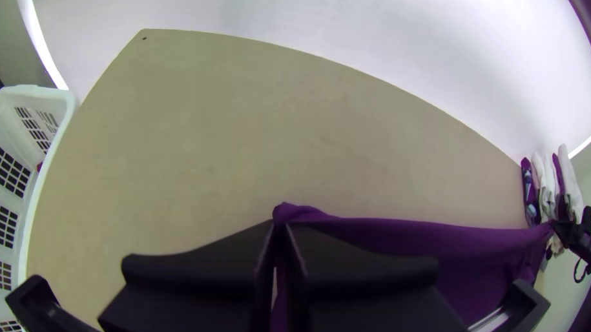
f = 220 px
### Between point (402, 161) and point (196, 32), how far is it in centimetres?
My estimate is 31.3 cm.

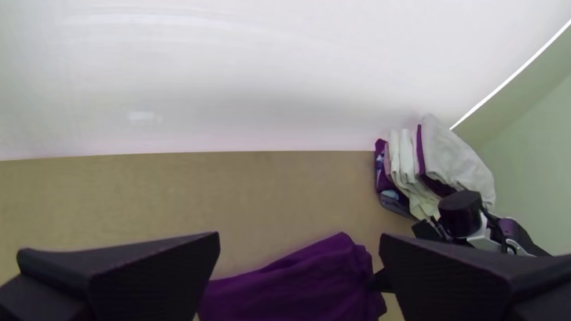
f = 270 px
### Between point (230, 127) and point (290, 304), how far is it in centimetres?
My estimate is 35.6 cm.

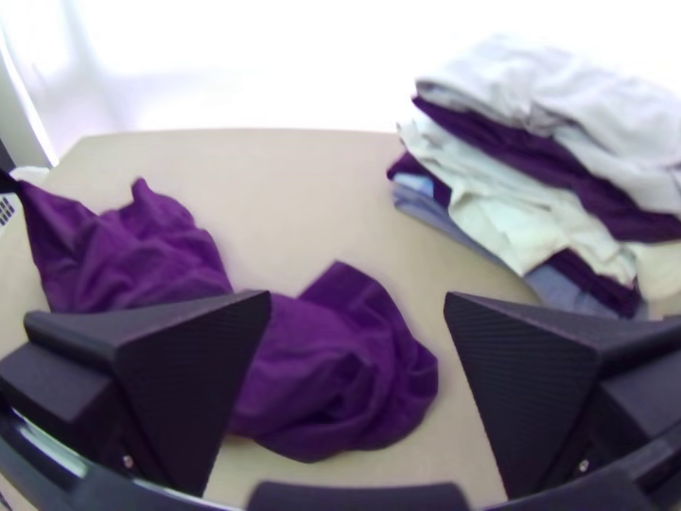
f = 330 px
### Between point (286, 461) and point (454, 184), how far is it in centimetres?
My estimate is 30.1 cm.

